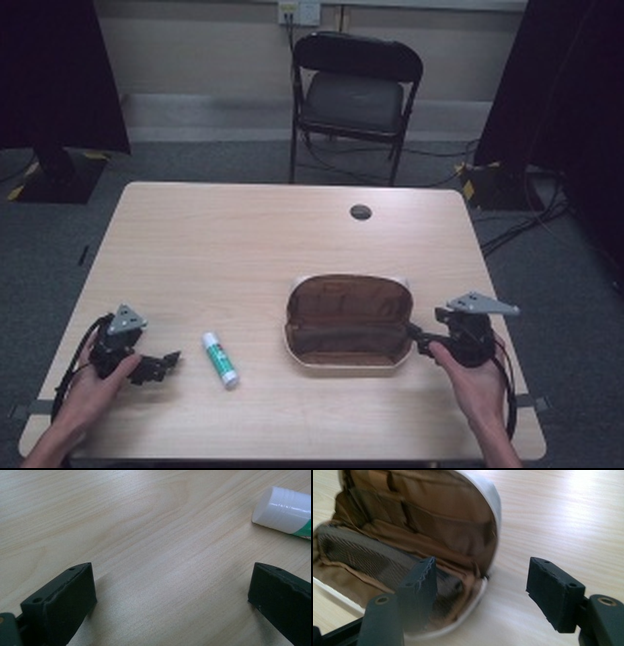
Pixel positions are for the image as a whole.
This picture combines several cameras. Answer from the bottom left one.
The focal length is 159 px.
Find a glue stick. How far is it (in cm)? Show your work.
Position in the image: (284, 510)
Endpoints: (280, 530), (291, 491)
Apparent span = √((291 − 280)² + (530 − 491)²) = 41 px
Actual span ≈ 2.6 cm
Depth = focal length × actual span ÷ apparent span = 159 × 2.6 ÷ 41 = 10.1 cm
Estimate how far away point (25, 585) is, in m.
0.098
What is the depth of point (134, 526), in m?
0.119
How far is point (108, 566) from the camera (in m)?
0.104
